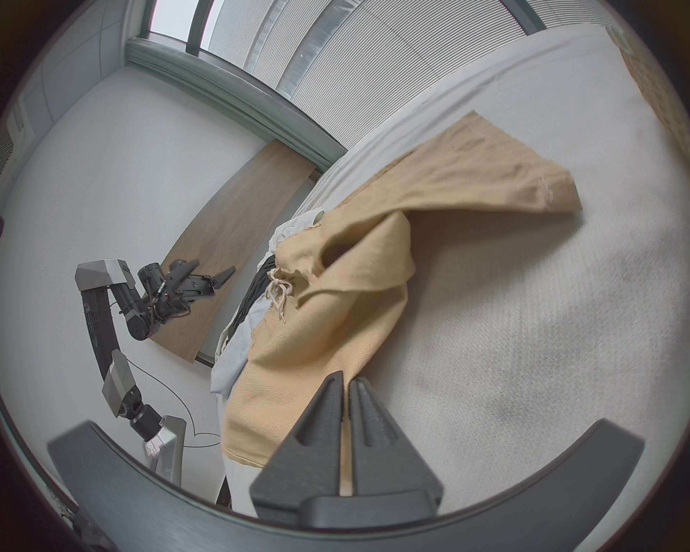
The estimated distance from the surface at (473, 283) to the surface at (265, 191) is 1256 mm.
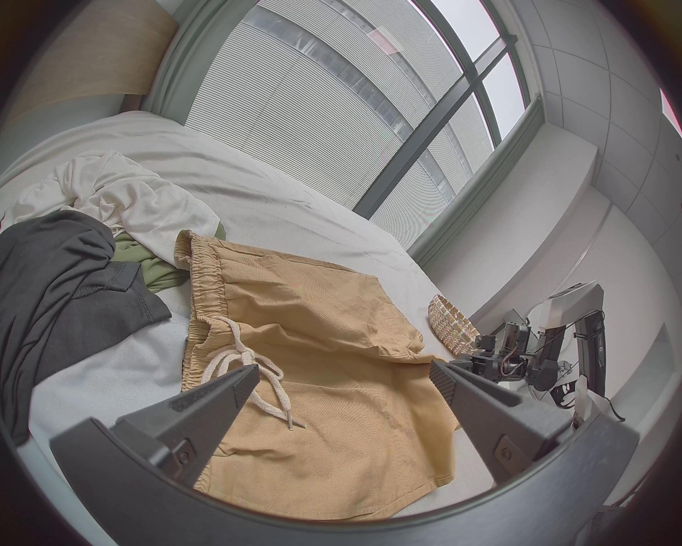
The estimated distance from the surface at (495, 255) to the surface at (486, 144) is 1090 mm.
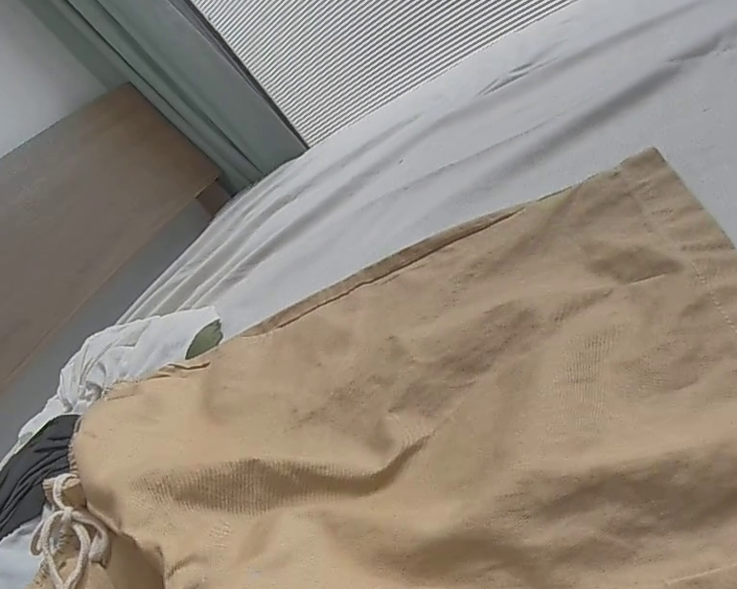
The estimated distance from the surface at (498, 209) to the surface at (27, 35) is 1476 mm.
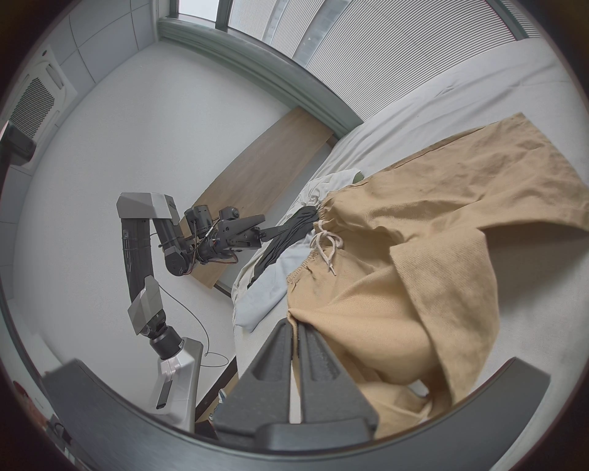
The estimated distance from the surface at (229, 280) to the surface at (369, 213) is 941 mm.
